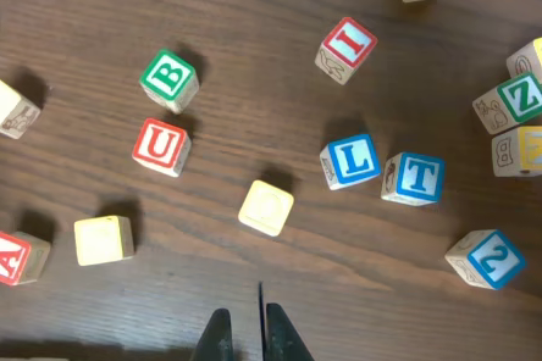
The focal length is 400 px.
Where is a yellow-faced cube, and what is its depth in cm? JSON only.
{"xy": [267, 205], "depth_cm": 26.6}
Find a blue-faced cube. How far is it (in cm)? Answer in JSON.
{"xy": [414, 178], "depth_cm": 26.7}
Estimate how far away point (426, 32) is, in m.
0.31
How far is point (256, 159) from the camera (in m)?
0.30
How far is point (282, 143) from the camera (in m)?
0.30
